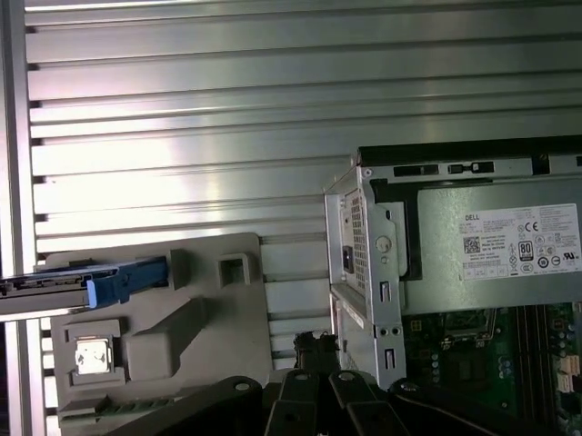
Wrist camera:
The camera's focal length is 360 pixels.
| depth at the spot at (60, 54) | 372mm |
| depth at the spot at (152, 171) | 372mm |
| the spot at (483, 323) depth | 352mm |
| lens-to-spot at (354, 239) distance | 305mm |
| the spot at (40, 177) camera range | 370mm |
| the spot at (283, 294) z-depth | 371mm |
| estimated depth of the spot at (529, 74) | 384mm |
